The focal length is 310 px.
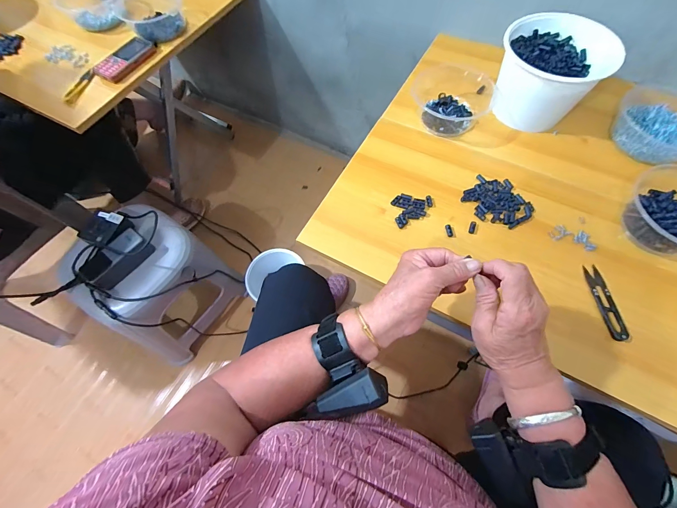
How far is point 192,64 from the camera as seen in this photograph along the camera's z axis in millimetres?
1193

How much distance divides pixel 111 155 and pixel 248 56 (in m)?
0.522

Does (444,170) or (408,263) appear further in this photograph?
(444,170)

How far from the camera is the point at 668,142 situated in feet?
1.559

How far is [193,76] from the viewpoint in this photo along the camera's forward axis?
4.084 feet

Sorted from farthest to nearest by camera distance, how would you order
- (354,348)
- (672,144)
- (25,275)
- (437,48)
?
(25,275) → (437,48) → (672,144) → (354,348)

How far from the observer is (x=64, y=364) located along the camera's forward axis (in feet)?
2.778

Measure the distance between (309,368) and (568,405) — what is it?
23.5 centimetres

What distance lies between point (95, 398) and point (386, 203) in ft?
3.043

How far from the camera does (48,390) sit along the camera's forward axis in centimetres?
82.4

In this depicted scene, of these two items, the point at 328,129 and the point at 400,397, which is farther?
the point at 328,129

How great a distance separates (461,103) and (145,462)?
24.80 inches

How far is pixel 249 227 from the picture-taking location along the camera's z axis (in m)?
1.025

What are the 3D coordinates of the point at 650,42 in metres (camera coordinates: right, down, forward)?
(0.507, -0.345, 0.503)

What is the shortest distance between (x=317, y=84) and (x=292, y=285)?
693 mm

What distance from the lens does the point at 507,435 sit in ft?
0.975

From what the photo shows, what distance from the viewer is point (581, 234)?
1.439 ft

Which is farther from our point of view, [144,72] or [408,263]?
[144,72]

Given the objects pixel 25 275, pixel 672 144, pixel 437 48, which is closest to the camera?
pixel 672 144

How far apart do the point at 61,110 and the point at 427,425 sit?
3.365ft

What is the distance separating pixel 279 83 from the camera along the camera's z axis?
1019mm

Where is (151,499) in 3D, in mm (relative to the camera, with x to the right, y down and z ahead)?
(-107, 139, 176)

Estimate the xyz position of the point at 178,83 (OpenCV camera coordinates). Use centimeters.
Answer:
(-61.0, -65.1, 118.4)
